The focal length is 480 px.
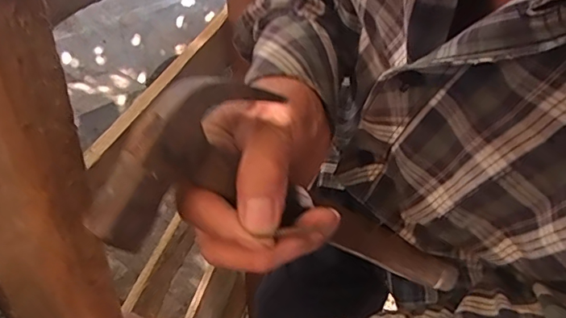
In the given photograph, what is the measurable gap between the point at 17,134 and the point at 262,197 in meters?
0.124

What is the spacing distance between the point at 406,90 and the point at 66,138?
0.189 meters

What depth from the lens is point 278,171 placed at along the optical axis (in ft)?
0.792

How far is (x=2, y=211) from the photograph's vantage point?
262mm

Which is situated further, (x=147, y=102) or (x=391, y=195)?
(x=147, y=102)

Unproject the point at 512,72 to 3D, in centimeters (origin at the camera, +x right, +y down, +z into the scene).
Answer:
(9.3, -3.5, 19.5)

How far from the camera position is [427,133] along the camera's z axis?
26.4 centimetres

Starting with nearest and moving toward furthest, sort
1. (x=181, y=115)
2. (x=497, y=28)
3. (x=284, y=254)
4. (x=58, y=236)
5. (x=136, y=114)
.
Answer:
(x=497, y=28) → (x=181, y=115) → (x=284, y=254) → (x=58, y=236) → (x=136, y=114)

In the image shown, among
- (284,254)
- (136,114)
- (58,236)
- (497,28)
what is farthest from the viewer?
(136,114)

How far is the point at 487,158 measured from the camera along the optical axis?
23.2 centimetres

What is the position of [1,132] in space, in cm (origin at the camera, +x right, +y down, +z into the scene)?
(-13.6, -1.3, 23.1)

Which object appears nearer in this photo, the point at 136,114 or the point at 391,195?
the point at 391,195

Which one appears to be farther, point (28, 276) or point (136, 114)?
point (136, 114)

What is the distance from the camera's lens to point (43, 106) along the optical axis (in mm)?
244

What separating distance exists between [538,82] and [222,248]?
0.168 metres

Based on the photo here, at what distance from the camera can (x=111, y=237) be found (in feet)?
0.697

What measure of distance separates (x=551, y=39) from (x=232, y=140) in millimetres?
161

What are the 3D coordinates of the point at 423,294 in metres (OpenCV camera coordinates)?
(0.144, 0.138, 0.490)

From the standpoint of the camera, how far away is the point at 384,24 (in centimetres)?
26.7

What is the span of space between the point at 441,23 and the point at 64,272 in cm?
25.5

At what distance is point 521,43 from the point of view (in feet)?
0.554

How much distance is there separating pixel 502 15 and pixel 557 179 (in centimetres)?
7.8

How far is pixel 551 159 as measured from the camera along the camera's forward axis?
20.3 centimetres
